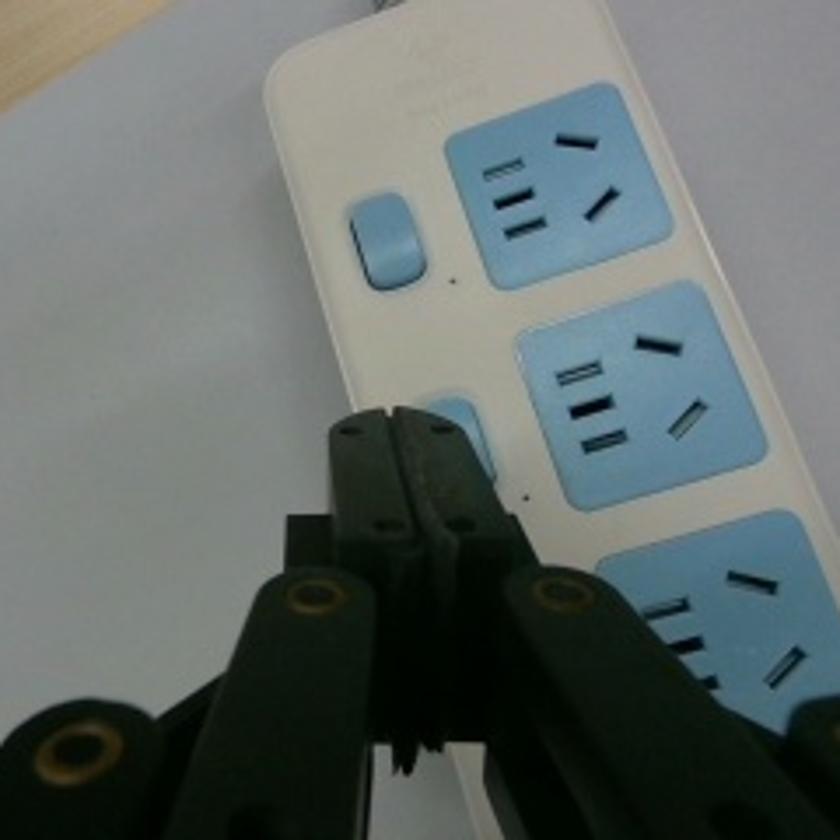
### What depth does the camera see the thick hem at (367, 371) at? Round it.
Not in frame.

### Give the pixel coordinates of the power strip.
(638, 404)

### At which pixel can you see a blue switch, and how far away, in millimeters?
(383, 239), 145 mm

